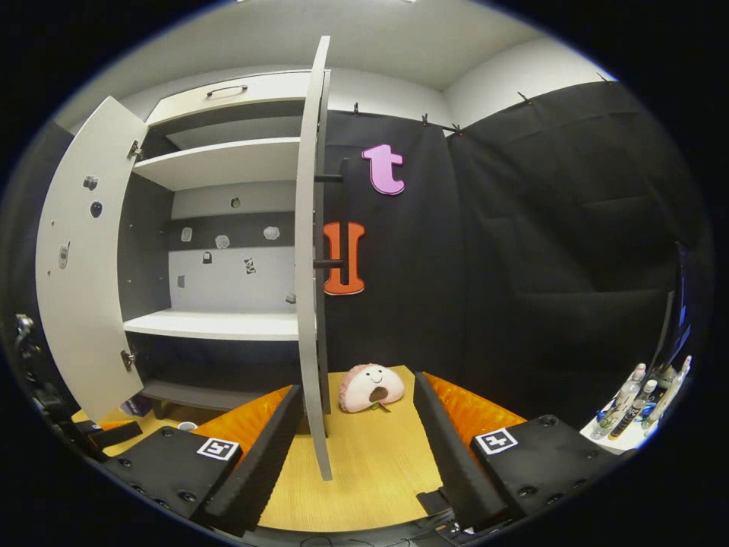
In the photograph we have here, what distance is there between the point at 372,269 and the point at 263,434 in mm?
852

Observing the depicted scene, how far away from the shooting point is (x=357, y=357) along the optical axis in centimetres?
90.5

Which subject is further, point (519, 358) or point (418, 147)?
point (418, 147)

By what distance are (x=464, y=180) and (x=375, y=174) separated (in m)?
0.438

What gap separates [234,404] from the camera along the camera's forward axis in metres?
0.403

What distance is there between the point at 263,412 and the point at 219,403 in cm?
47.1

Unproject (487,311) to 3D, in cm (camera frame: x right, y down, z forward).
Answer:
(51.6, 17.4, 91.0)

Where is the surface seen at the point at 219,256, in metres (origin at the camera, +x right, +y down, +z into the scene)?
(-0.443, -0.063, 0.647)

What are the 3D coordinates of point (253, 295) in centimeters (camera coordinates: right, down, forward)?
(-33.5, 7.6, 67.1)

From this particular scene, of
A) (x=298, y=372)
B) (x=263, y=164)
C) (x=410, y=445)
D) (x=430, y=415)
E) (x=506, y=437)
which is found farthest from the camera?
(x=298, y=372)

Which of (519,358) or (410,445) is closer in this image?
(410,445)

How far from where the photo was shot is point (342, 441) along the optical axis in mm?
452

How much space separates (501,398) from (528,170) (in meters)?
1.054

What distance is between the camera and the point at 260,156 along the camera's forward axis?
1.620ft

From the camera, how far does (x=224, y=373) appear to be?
54.8cm

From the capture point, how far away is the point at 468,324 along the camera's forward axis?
38.84 inches

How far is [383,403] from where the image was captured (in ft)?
2.047

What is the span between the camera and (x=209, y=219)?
638 millimetres

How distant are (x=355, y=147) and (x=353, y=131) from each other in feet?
0.390

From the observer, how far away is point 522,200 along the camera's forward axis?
0.763 meters

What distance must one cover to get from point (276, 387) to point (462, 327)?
82.6cm

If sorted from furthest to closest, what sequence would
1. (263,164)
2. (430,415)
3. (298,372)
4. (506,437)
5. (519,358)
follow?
1. (519,358)
2. (298,372)
3. (263,164)
4. (430,415)
5. (506,437)
